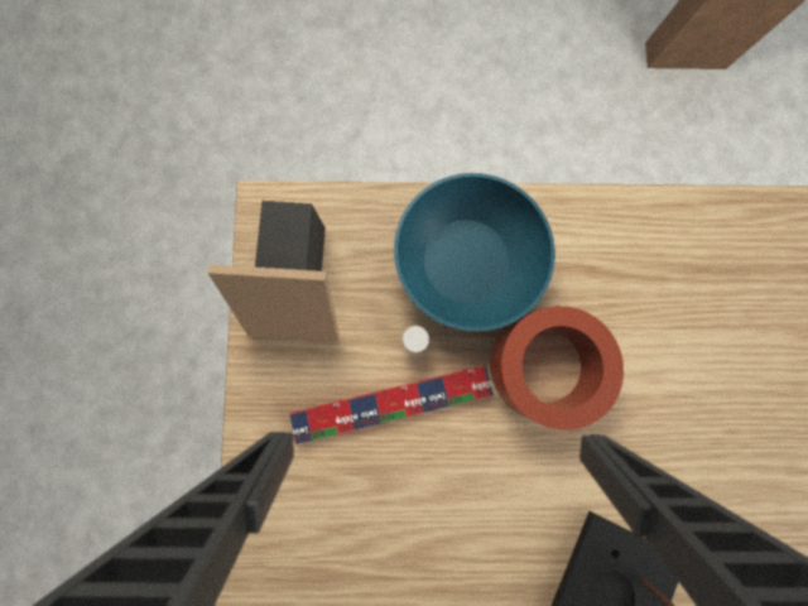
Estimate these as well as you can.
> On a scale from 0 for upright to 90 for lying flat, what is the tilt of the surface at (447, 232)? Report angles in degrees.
89
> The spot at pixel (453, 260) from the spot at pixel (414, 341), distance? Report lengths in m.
0.10
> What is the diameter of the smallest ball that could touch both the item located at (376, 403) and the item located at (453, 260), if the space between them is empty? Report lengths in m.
0.04
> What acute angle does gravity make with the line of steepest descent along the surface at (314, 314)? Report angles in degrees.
24
